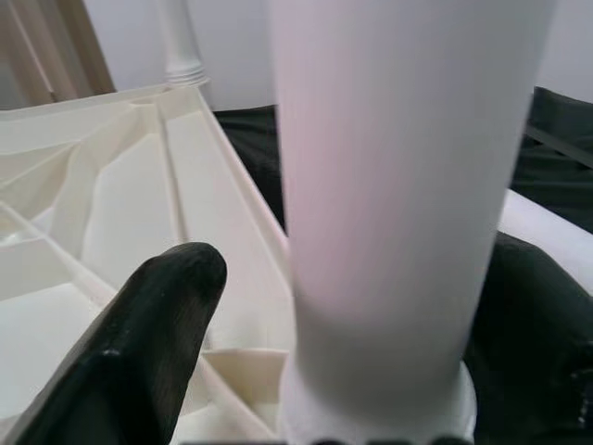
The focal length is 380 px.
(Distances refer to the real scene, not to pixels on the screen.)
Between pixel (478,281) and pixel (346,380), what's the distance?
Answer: 2.8 cm
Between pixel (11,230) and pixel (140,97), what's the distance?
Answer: 22.3 cm
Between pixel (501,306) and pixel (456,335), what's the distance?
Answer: 1.2 cm
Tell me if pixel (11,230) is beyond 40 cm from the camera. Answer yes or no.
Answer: No
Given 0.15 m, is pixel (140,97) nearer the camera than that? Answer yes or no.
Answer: No
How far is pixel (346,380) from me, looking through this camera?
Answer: 6.6 cm
